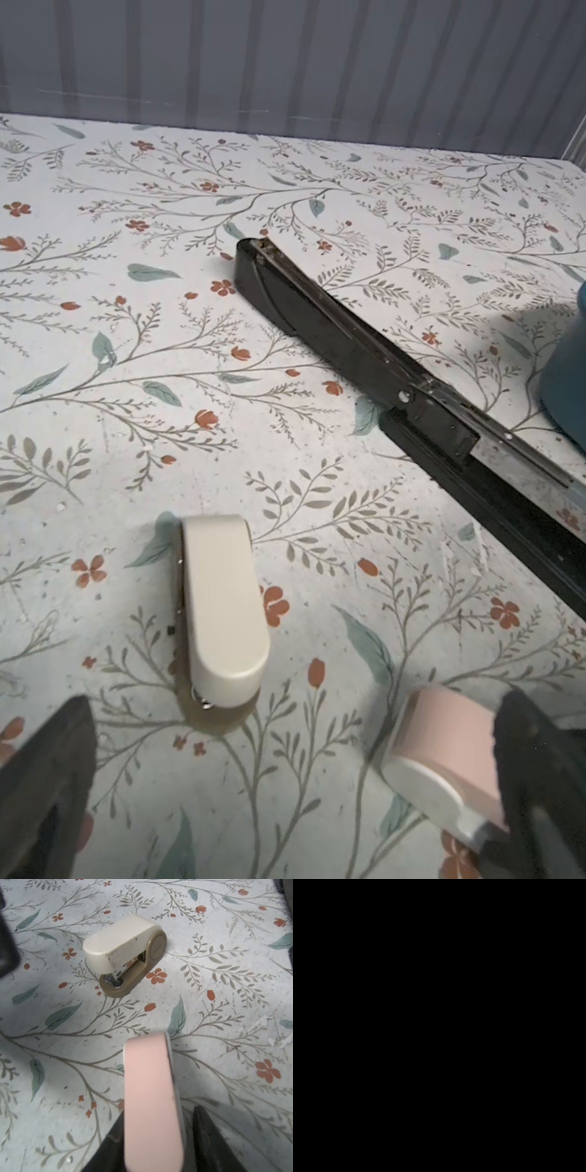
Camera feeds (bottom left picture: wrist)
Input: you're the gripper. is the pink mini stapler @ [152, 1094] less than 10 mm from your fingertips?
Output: no
